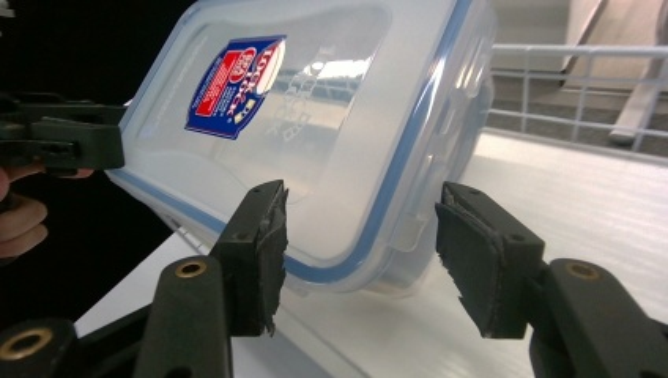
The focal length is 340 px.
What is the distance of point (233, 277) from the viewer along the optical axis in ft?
0.23

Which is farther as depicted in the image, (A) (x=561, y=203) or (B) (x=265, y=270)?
(A) (x=561, y=203)

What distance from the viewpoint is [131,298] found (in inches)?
19.44

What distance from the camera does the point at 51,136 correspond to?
194 millimetres

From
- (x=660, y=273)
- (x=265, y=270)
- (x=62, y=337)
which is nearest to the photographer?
(x=62, y=337)

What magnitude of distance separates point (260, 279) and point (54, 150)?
0.18 meters

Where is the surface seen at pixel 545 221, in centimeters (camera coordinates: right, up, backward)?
(22.7, -3.5, -36.3)

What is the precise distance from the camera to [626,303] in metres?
0.06

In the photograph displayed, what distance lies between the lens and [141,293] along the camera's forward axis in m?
0.49

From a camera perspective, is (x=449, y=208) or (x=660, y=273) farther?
(x=660, y=273)

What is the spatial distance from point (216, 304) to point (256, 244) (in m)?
0.02

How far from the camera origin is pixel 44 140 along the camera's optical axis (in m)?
0.19

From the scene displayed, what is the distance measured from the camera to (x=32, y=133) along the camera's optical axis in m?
0.20

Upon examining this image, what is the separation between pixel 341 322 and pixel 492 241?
308mm

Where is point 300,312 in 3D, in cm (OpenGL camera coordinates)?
(-3.6, -13.6, -37.5)

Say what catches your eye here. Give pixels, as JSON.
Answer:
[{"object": "box", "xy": [330, 118]}]

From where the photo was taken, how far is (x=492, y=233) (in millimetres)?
73
